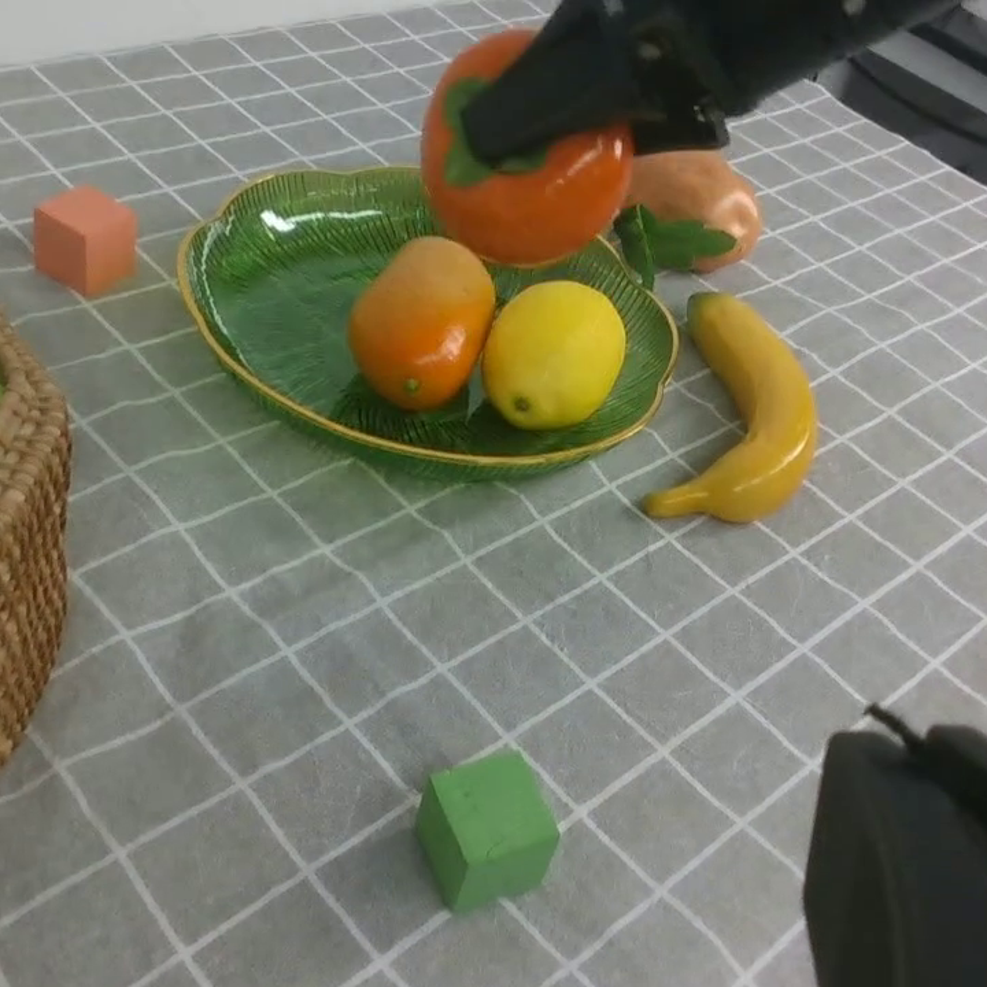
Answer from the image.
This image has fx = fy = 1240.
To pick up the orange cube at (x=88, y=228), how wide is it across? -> Close to 5.2 cm.
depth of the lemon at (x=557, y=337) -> 58.5 cm, roughly.
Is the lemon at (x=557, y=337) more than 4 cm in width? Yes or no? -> yes
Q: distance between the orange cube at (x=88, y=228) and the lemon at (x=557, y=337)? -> About 24.5 cm.
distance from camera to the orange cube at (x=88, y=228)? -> About 62.8 cm from the camera.
